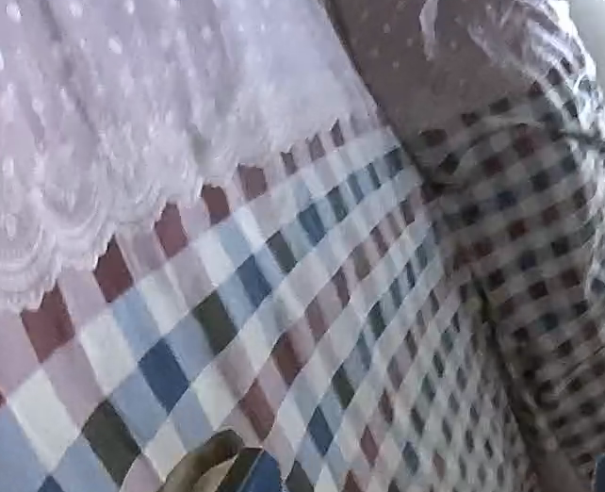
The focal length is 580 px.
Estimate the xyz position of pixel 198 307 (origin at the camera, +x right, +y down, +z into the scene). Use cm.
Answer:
(-4.9, 2.8, 26.7)

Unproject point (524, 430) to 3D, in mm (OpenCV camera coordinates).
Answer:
(338, 285, 820)

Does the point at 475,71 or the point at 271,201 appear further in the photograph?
the point at 475,71

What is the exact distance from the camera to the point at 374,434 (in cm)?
39.0

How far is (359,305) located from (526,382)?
0.47 m

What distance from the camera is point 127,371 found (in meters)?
0.21

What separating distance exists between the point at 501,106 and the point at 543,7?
0.561 feet

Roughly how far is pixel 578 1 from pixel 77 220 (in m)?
1.14

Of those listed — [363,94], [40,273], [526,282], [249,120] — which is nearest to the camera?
[40,273]

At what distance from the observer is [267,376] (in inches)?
11.71

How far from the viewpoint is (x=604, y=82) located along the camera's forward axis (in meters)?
1.06

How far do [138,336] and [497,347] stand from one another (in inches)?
25.83

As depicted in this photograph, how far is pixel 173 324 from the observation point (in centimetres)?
24.8

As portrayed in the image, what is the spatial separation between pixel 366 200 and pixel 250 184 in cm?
17.2

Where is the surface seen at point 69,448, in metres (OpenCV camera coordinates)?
(-0.076, 0.060, 0.165)

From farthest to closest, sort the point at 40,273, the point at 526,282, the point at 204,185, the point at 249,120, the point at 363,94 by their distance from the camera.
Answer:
the point at 526,282, the point at 363,94, the point at 249,120, the point at 204,185, the point at 40,273

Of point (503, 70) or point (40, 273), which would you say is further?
point (503, 70)

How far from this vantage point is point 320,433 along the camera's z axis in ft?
1.08

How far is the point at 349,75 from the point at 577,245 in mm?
392

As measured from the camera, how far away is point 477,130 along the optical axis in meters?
0.64

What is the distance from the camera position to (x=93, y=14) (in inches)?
9.71

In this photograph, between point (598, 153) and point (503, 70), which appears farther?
point (598, 153)

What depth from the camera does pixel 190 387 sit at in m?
0.24
